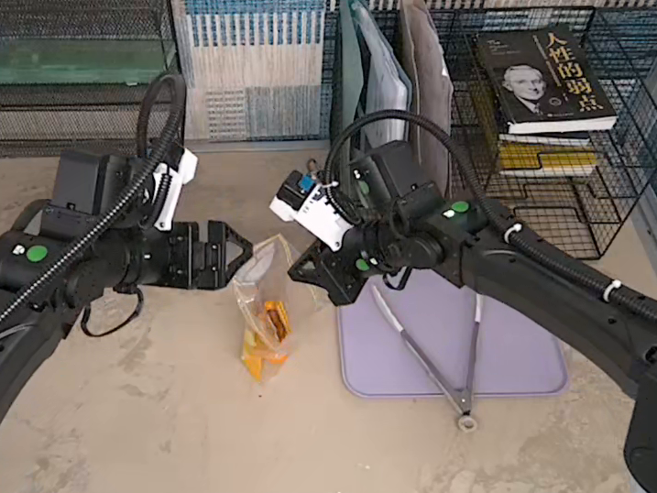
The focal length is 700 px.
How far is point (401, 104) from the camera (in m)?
0.896
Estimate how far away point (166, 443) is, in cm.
90.1
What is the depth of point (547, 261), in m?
0.563
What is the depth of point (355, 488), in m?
0.864
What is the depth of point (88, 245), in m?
0.489
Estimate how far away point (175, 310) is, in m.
1.025
